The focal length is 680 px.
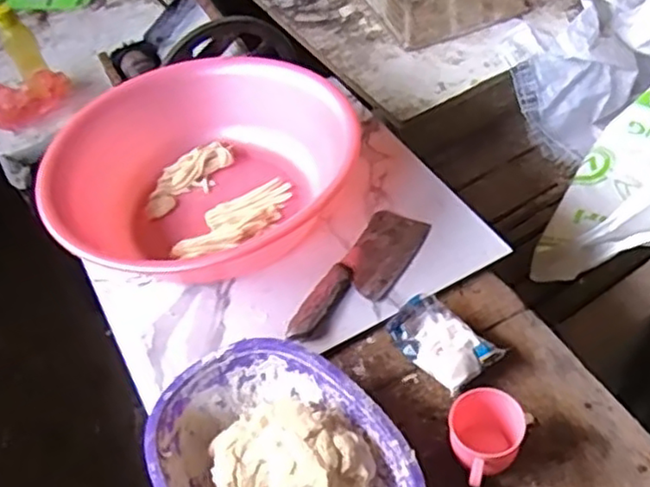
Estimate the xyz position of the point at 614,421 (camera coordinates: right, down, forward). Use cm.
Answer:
(31.9, 19.7, 72.2)

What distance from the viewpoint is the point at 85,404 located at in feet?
5.582

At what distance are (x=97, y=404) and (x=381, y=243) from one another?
1085 millimetres

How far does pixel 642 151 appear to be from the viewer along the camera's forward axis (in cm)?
127.3

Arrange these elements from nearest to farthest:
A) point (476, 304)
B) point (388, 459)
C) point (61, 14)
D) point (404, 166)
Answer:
point (388, 459), point (476, 304), point (404, 166), point (61, 14)

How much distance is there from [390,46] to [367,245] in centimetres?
85.3

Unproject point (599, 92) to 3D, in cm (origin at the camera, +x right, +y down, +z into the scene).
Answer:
(63.9, -34.9, 156.0)

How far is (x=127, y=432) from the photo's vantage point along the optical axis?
166.8cm

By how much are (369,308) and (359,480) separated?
9.50 inches

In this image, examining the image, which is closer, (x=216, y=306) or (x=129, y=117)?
(x=216, y=306)

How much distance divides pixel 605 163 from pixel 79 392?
133.6cm

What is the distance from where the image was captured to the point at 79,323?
1755mm

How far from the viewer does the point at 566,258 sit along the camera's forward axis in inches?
46.17

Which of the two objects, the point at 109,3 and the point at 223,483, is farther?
the point at 109,3

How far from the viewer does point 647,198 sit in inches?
43.02

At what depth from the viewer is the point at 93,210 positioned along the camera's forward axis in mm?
1042

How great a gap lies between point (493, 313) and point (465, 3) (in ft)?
3.275

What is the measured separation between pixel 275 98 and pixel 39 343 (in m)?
1.117

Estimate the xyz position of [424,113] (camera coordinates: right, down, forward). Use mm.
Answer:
(213, -275, 1451)

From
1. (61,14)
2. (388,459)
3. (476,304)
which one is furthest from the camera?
(61,14)

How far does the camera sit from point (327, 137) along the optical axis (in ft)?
3.388

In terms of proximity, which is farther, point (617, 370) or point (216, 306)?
point (617, 370)

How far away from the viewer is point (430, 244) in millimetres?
906
